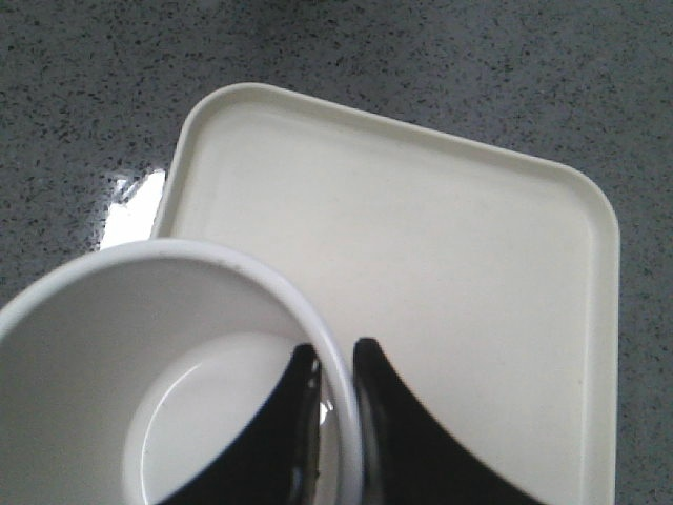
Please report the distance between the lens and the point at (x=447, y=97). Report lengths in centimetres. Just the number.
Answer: 28.5
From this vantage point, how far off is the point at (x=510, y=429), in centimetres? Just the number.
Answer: 24.3
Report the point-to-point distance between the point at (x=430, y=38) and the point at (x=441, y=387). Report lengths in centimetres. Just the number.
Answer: 18.9
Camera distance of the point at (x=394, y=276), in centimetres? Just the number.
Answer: 25.2
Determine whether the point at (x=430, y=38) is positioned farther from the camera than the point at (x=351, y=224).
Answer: Yes
